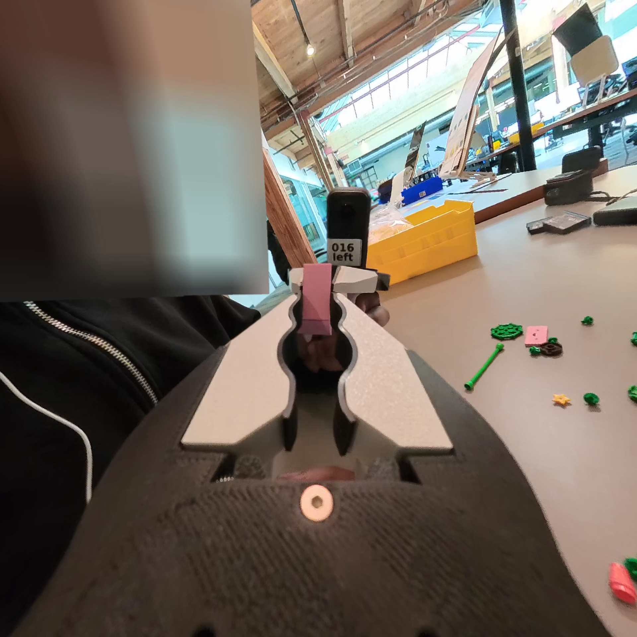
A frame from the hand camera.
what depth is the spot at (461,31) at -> About 4.935 m from the camera.
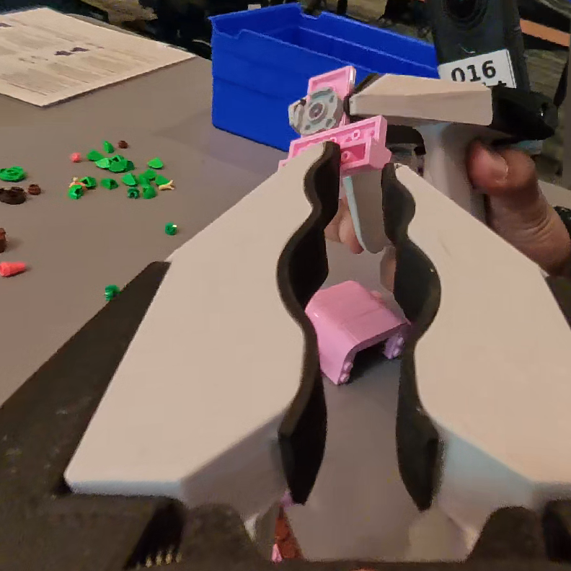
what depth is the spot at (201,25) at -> About 2.258 m from the camera.
